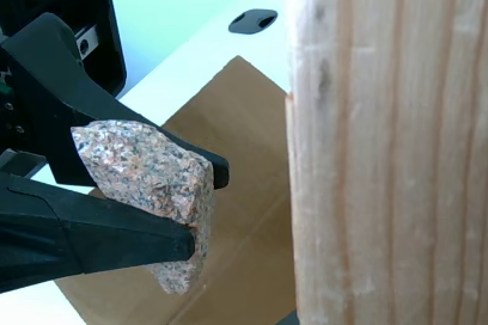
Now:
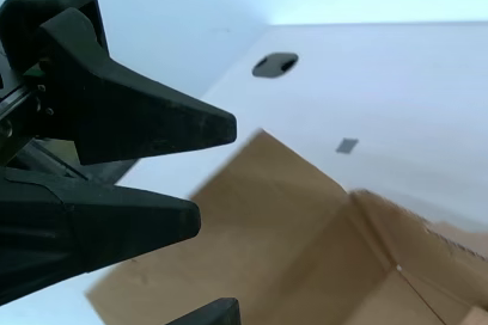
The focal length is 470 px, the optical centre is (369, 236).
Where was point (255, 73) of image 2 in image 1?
[231, 29]
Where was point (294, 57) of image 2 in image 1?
[273, 14]
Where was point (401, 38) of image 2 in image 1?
hidden
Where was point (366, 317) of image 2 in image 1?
hidden
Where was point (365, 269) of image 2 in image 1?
hidden
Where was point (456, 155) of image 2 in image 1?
hidden
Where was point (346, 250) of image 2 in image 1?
hidden
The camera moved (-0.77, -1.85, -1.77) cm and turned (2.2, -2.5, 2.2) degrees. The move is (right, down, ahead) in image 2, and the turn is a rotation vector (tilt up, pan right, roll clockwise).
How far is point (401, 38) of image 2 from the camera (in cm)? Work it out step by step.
Same point in image 1: hidden, so can't triangulate
Estimated depth ≈ 64.2 cm
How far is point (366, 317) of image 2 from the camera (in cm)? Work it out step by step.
Same point in image 1: hidden, so can't triangulate
Estimated depth ≈ 38.2 cm
